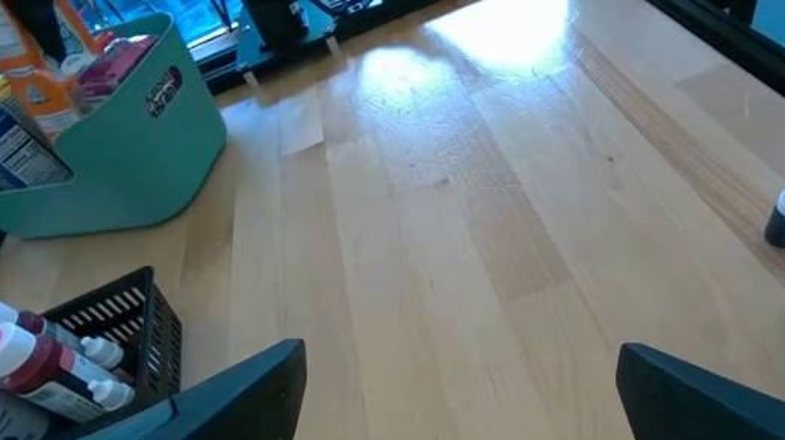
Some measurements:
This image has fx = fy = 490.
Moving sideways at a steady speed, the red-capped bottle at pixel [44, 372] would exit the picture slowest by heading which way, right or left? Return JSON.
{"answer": "right"}
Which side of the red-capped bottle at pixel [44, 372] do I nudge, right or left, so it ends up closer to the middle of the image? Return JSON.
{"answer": "left"}
